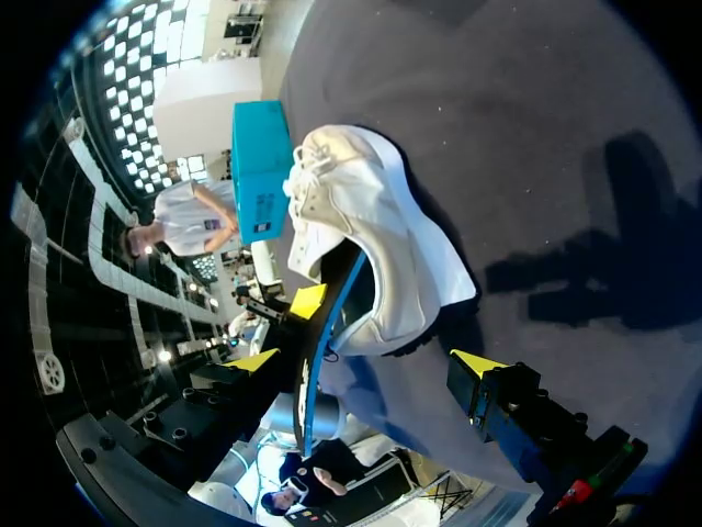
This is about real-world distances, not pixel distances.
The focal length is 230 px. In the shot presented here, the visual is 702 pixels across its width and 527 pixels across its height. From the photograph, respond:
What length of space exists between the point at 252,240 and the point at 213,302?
7.13m

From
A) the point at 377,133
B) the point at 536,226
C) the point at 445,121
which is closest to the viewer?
the point at 536,226

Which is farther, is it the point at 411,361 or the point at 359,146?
the point at 411,361

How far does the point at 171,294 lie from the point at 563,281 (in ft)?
26.86

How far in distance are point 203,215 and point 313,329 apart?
1282 mm

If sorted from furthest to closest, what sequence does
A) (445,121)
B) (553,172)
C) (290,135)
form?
(290,135) → (445,121) → (553,172)

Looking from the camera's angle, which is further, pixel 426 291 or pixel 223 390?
pixel 426 291

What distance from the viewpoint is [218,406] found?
53 mm

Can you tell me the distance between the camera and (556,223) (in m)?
0.11

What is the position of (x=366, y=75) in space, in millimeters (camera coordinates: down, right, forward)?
(-246, 1, 215)

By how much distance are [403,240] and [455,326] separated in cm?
10.4

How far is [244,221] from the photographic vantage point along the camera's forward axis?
576 mm

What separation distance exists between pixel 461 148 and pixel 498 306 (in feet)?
0.44

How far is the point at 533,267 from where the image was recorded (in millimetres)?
134

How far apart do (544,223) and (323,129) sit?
0.23 m

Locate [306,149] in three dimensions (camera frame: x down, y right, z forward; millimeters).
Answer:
(-125, -62, 212)

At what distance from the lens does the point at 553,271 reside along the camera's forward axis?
121 millimetres

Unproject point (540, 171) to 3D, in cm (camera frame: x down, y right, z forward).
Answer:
(-6.5, 11.6, 11.1)

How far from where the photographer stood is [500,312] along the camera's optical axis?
0.17 meters

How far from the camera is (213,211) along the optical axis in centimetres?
106.6

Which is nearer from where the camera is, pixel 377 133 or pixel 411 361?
pixel 377 133

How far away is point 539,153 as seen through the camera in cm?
10.7

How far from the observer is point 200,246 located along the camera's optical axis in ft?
3.69
